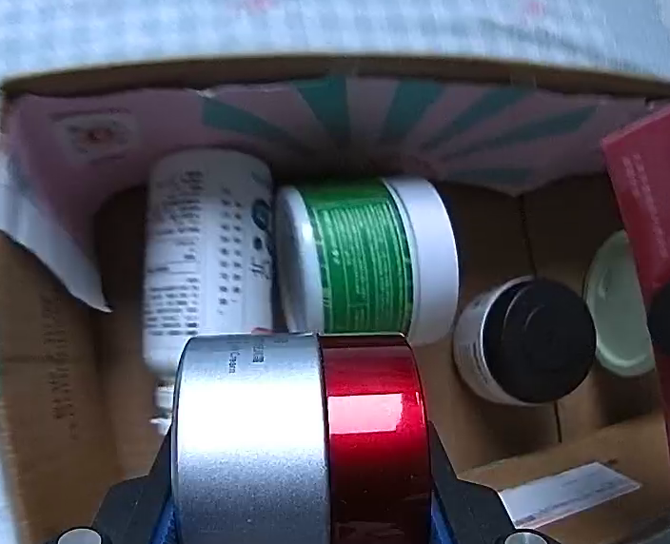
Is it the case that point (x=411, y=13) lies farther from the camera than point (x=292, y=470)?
yes

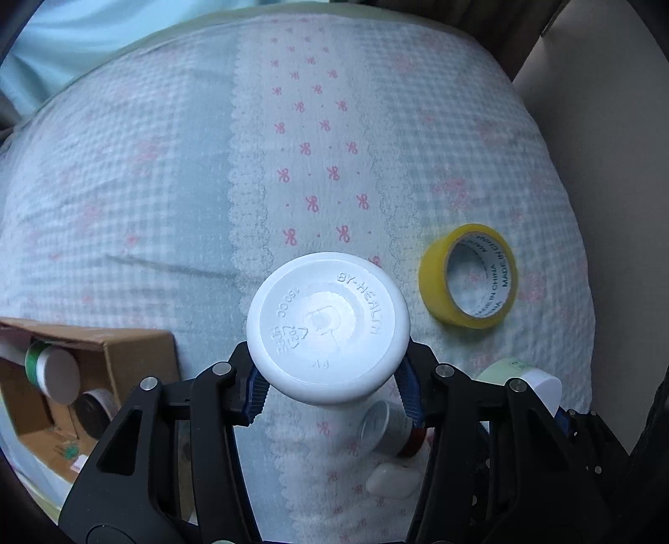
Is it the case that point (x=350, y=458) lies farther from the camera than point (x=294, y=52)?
no

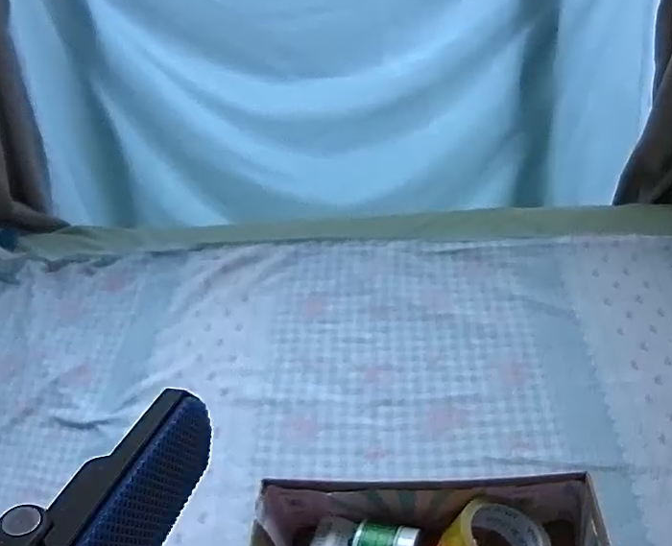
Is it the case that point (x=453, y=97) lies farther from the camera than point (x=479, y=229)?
yes

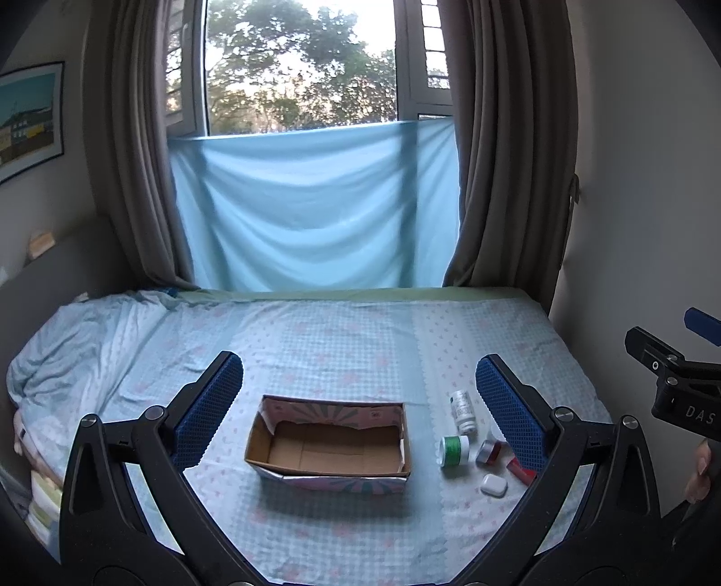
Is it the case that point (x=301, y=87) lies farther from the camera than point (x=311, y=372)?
yes

